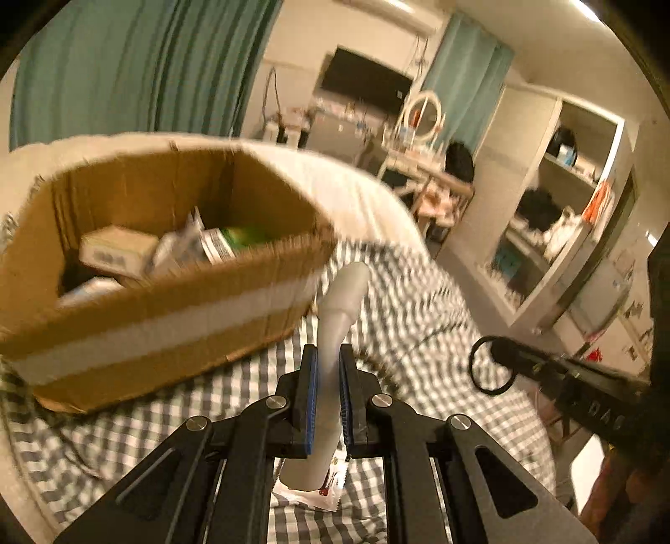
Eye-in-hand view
Is the spot at (x=414, y=362) further back in the scene than the spot at (x=427, y=147)? Answer: No
Report the depth value at the spot at (x=416, y=125). Answer in centimeters. Answer: 206.5 cm
depth from camera for the spot at (x=162, y=375)
Answer in centimeters. Answer: 17.2 cm
What's the as-the-crow-flies distance from the spot at (x=249, y=234) to the spot at (x=158, y=172)? Answer in centimeters. Answer: 17.0 cm
How far away from the viewer does the spot at (x=254, y=91) sit? Answer in centimeters. Answer: 175.8 cm
How far is the spot at (x=249, y=234) from where the picture was taken? Answer in centimeters. Answer: 27.6 cm
